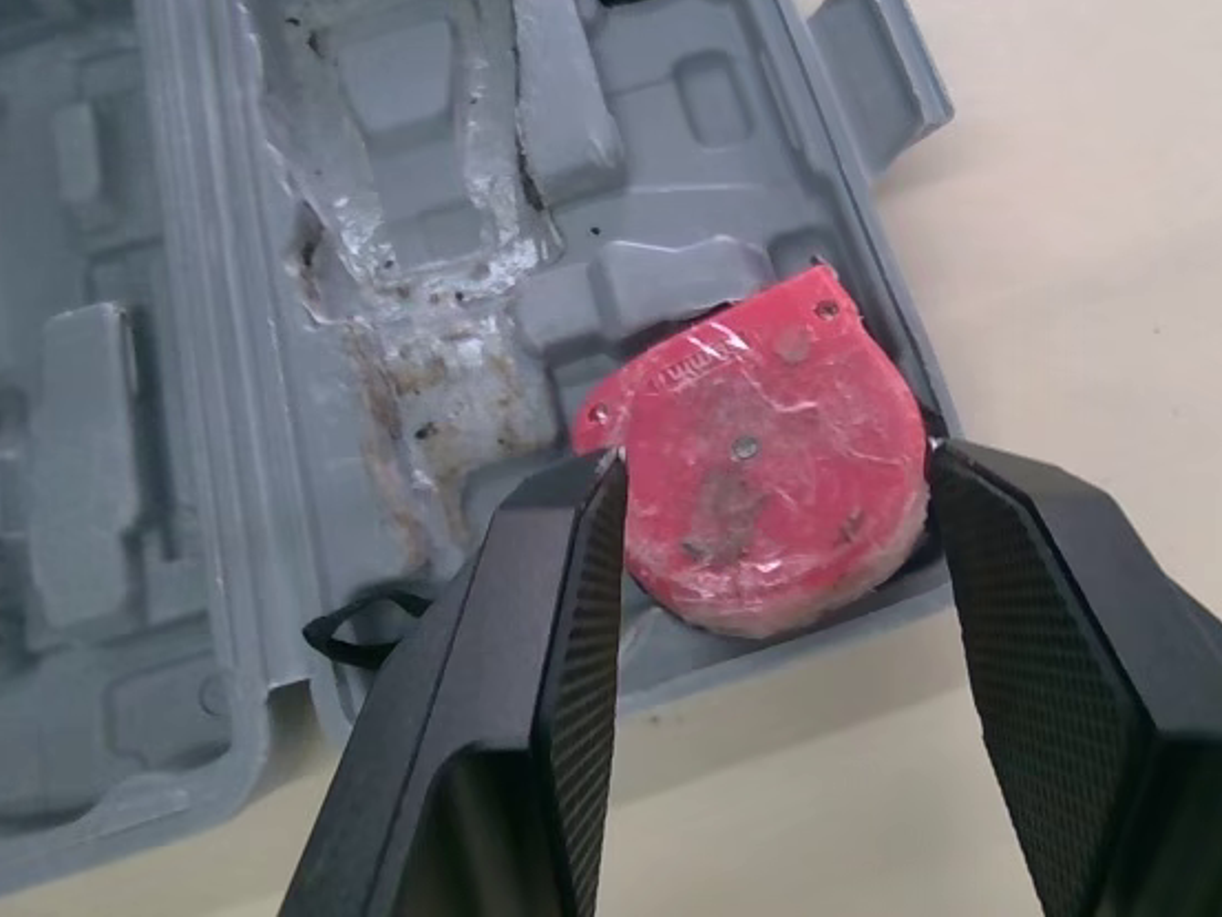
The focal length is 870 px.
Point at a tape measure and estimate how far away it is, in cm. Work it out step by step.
Position in the image: (761, 456)
Endpoints: (688, 328), (837, 609)
Size in pixels = √((837 - 688)² + (609 - 328)²) = 318 px
True size ≈ 5.7 cm
Distance = focal length · true size / size in pixels = 870 · 5.7 / 318 = 15.6 cm
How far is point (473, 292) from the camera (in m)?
0.185
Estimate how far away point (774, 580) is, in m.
0.149
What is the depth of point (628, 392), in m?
0.162
